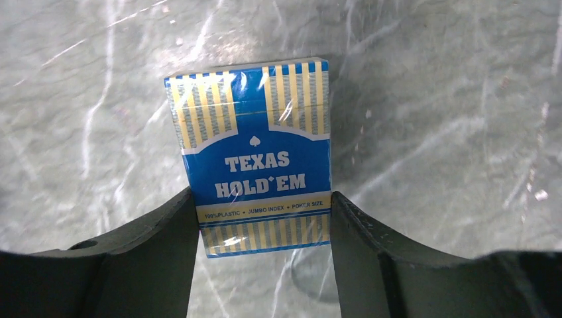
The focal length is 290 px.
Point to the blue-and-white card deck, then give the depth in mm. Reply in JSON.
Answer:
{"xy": [255, 159], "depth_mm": 124}

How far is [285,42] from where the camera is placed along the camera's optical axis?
0.492ft

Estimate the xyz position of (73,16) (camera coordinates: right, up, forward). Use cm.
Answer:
(-10.7, 7.5, 14.6)

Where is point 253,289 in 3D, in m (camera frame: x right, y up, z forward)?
(-0.020, -0.095, 0.211)

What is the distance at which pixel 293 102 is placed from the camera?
0.12m

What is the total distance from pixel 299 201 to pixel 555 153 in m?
0.16

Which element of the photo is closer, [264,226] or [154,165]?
[264,226]

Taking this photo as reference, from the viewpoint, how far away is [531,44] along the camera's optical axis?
5.88 inches

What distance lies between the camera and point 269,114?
11.7 centimetres

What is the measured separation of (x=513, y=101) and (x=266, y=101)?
145mm

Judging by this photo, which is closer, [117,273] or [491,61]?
[117,273]

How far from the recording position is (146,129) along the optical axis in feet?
0.55

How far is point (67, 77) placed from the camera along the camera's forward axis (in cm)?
15.7

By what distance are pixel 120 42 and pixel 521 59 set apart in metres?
0.21

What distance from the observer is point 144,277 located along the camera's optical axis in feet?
0.25

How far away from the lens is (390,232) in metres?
0.09

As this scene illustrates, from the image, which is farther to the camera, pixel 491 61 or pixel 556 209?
pixel 556 209

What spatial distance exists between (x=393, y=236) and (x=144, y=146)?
0.15m
